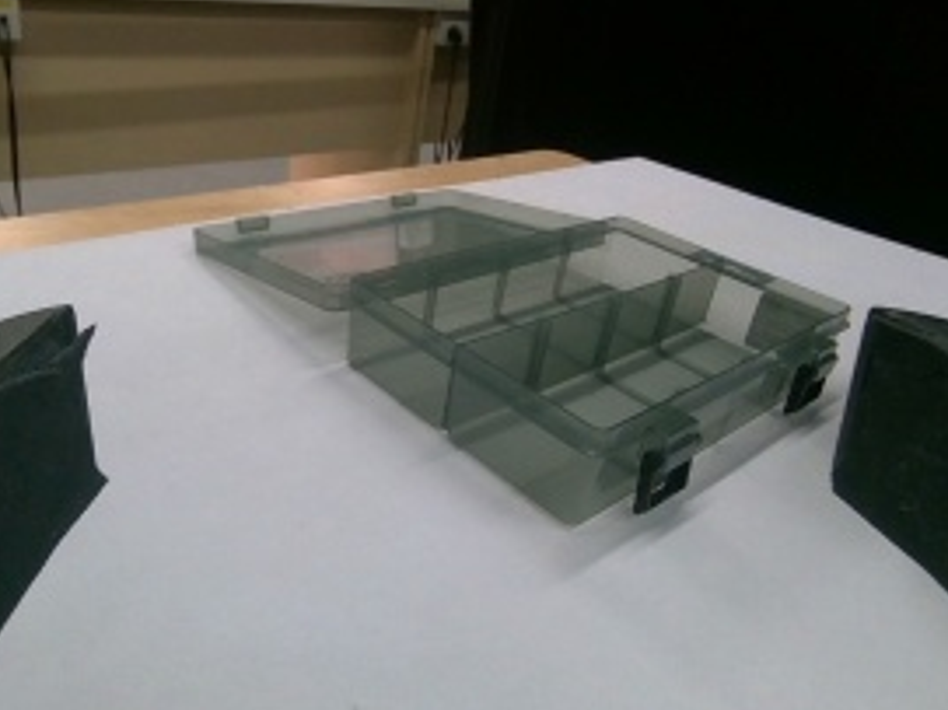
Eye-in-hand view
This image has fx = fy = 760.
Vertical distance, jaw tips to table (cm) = 12.3
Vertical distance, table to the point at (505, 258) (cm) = 3.1
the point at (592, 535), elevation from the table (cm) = 0.0
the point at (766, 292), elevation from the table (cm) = 3.2
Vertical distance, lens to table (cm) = 17.5
